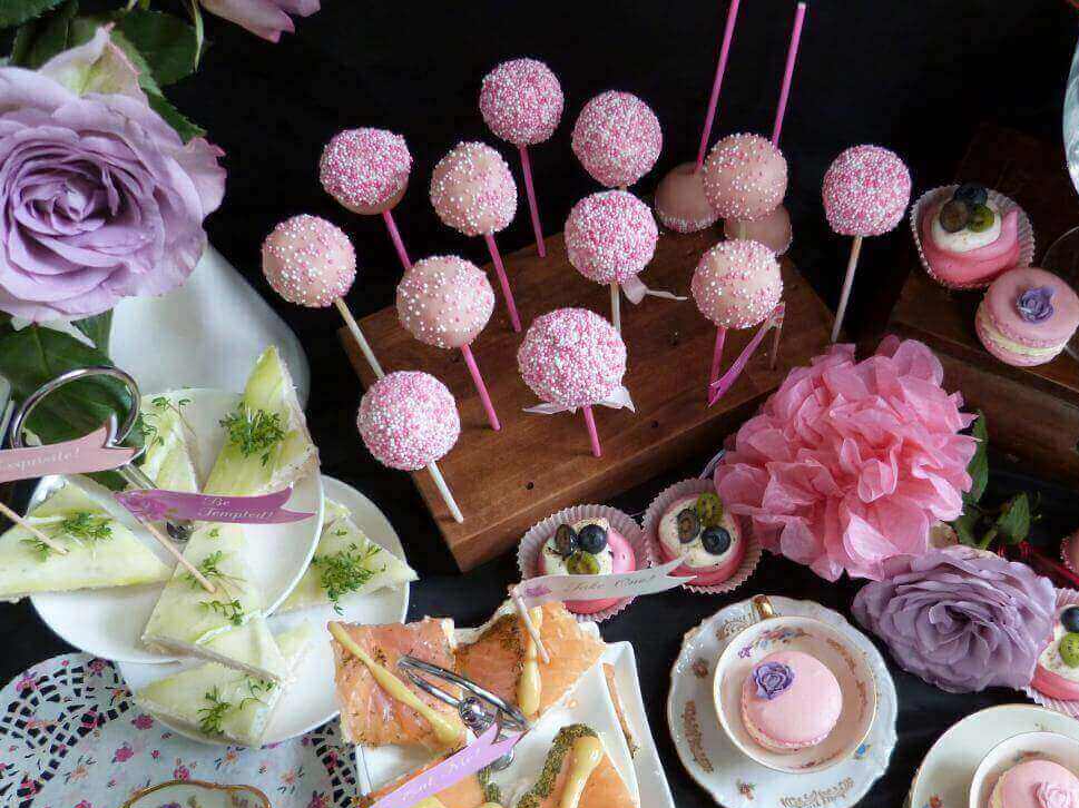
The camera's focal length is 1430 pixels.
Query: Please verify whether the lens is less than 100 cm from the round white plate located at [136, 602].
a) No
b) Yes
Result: b)
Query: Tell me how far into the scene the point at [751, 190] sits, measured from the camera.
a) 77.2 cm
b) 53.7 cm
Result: a)
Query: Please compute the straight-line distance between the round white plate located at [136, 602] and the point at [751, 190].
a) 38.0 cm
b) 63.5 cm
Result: a)
